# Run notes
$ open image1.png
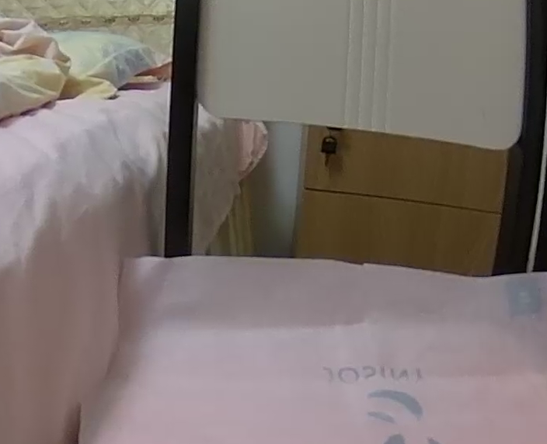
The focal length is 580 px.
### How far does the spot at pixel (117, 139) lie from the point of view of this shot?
0.510 m

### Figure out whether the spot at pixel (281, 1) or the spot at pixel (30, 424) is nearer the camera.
the spot at pixel (30, 424)

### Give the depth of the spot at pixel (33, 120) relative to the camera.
0.463 m

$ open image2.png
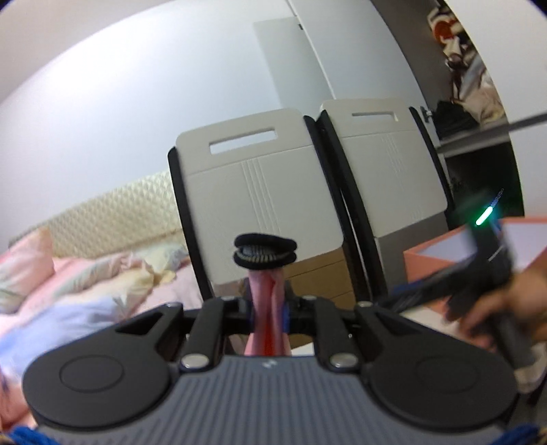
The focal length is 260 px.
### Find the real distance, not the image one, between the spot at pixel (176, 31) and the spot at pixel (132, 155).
1.010 m

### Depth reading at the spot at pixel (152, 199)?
1.213 m

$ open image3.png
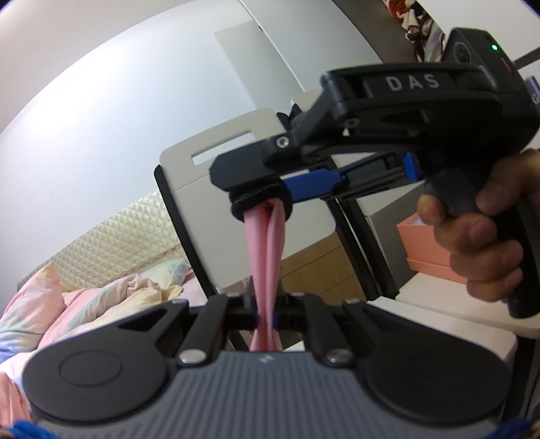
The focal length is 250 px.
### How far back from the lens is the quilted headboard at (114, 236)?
1.221 m

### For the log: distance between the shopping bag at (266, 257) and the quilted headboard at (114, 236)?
1.414 m

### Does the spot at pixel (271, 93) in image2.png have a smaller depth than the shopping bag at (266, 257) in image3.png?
no

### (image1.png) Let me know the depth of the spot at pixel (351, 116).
0.495 m

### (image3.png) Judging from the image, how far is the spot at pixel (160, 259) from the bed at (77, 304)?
0.594 m

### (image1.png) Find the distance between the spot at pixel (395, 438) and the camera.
0.351 m

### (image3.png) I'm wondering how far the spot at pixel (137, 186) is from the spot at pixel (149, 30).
1.368 m

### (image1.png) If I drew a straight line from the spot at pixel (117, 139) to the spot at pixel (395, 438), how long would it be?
0.349 m

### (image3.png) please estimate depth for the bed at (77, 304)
0.625 m

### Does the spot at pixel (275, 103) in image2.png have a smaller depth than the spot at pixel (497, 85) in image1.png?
no

